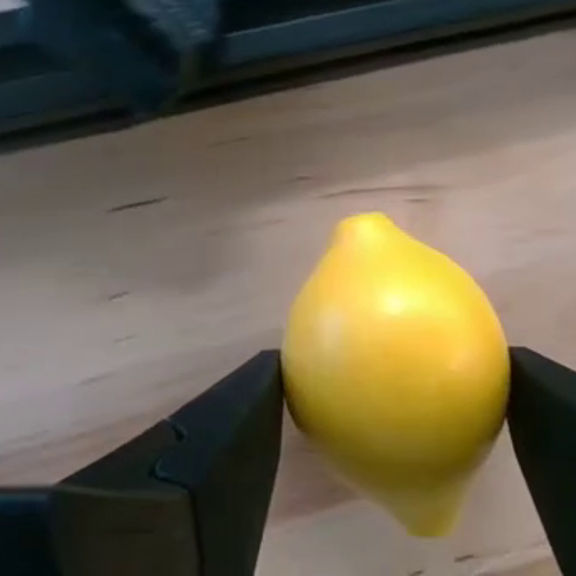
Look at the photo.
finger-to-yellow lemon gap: 2.4 cm.
